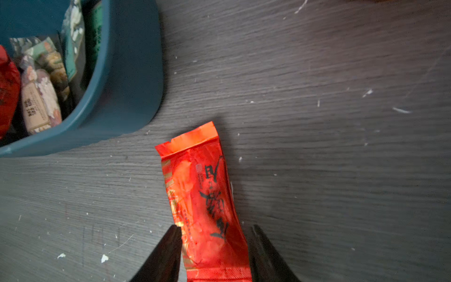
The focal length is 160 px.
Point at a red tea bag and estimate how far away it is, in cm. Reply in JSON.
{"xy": [193, 162], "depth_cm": 12.1}
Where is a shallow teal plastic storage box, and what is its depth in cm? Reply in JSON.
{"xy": [118, 106], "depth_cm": 10.8}
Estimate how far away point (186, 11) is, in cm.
15.2
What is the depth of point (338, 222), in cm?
9.5
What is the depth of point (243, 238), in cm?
10.7
